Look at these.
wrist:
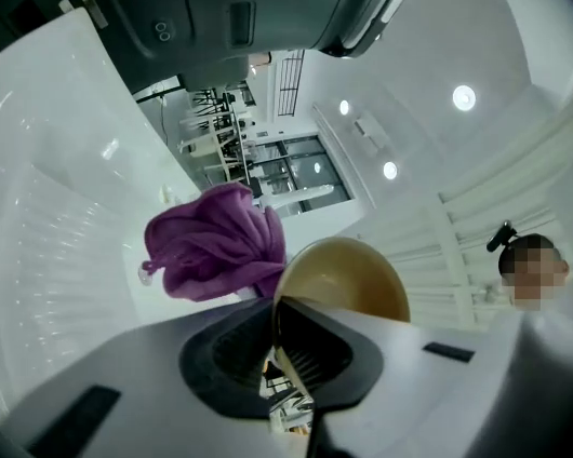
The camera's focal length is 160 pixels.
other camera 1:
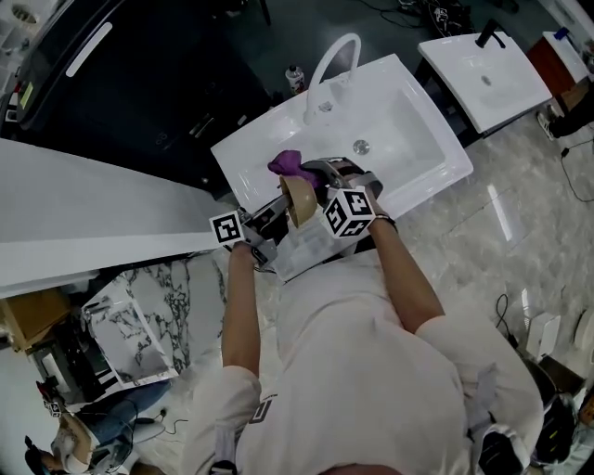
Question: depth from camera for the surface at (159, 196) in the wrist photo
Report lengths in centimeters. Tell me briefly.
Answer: Close to 27.1 cm.

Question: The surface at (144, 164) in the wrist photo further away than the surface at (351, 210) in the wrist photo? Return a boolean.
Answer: false

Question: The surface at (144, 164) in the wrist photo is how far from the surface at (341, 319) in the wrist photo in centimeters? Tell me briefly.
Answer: I get 33.7 cm.

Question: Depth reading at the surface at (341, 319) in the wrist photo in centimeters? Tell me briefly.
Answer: 5.8 cm from the camera.

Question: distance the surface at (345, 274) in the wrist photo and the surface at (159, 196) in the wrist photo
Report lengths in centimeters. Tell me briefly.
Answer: Roughly 35.2 cm.

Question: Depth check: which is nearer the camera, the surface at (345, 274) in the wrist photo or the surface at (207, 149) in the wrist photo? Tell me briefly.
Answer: That's the surface at (345, 274) in the wrist photo.

